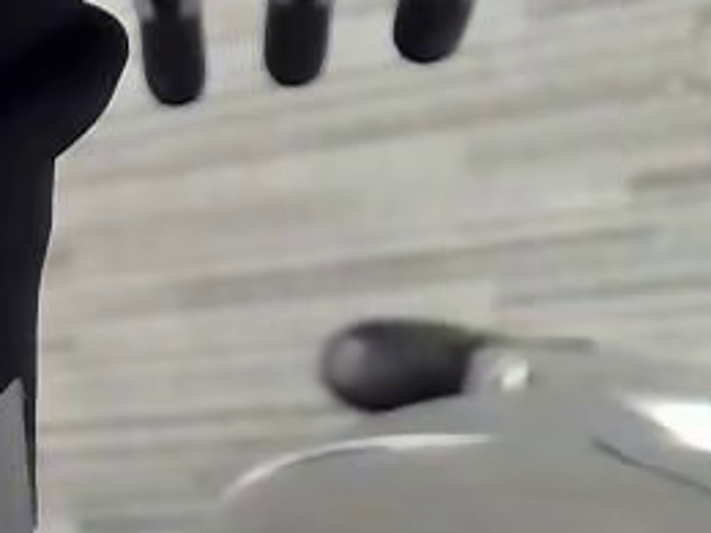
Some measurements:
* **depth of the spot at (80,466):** 25.2 inches.
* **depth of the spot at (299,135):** 24.5 inches.
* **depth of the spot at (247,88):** 24.9 inches.
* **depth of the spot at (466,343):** 23.0 inches.
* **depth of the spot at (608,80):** 23.0 inches.
